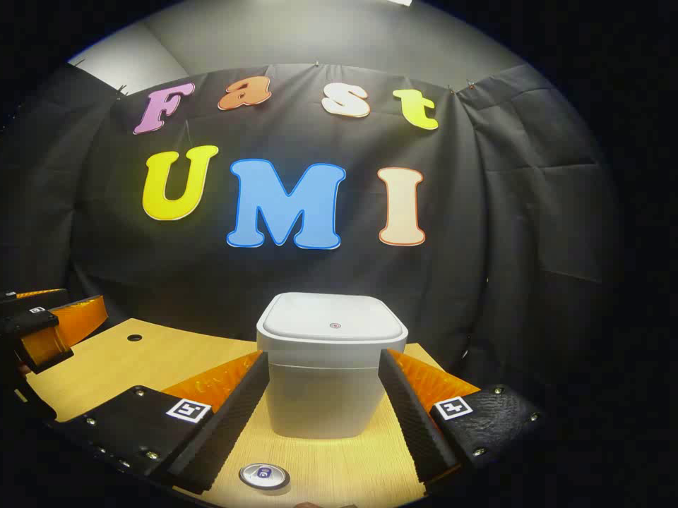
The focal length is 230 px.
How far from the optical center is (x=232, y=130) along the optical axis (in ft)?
1.92

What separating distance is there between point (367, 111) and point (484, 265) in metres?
0.77

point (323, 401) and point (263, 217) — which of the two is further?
point (263, 217)

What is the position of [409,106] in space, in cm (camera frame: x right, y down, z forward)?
(29.1, -66.2, 66.7)

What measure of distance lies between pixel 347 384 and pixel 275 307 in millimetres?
161

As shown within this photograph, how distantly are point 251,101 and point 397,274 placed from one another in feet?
2.88

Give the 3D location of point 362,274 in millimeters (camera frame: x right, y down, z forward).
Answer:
(73, 73, 687)

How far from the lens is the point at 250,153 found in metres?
0.60

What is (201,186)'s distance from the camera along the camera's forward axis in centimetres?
58.0

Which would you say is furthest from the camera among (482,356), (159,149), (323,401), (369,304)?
(482,356)

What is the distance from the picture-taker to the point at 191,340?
0.55 metres

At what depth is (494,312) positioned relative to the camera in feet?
2.09

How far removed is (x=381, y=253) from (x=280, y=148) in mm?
496

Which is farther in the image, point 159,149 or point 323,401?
point 159,149

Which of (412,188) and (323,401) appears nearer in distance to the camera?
(323,401)

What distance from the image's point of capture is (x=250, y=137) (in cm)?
59.9

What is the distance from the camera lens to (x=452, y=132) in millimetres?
692

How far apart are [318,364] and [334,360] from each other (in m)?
0.02

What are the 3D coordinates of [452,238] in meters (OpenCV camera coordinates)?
(0.397, -0.065, 0.712)

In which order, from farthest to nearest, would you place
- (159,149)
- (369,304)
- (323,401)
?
(159,149)
(369,304)
(323,401)

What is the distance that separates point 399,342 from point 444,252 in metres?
0.57

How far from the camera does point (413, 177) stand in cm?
68.5

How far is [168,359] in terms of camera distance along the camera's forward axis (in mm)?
413
